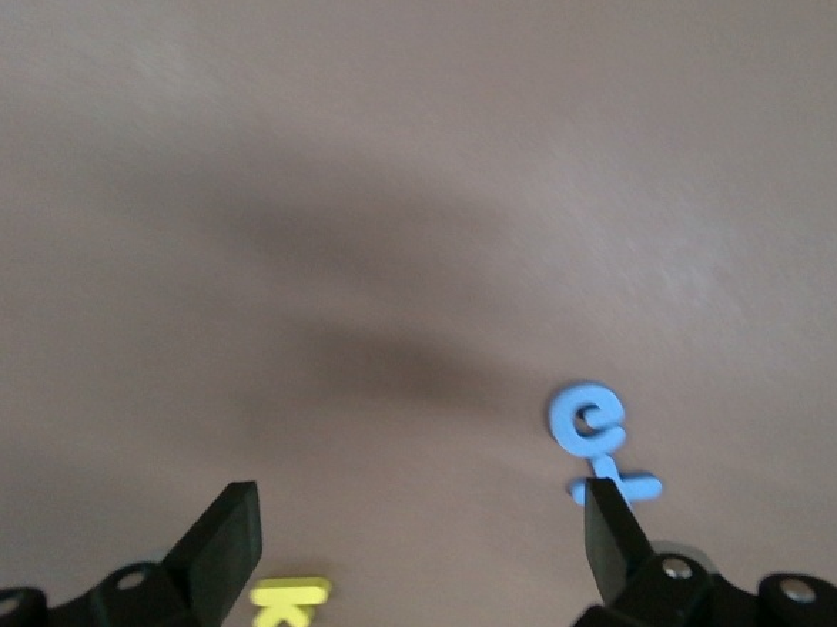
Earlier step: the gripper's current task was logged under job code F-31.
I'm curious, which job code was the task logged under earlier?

Job code F-31

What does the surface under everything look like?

It is a plain, smooth greyish-brown surface with soft shadows across it.

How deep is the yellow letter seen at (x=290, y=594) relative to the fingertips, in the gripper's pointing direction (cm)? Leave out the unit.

8.3

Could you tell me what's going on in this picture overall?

Two black gripper fingers reach in from the bottom corners over a mostly empty, plain surface. Blue letter-like shapes lie by the right finger, and a yellow one sits near the left finger at the bottom edge.

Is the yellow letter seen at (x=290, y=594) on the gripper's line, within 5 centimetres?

No

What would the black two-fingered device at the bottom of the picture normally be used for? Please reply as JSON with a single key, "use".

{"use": "gripping and picking up objects"}

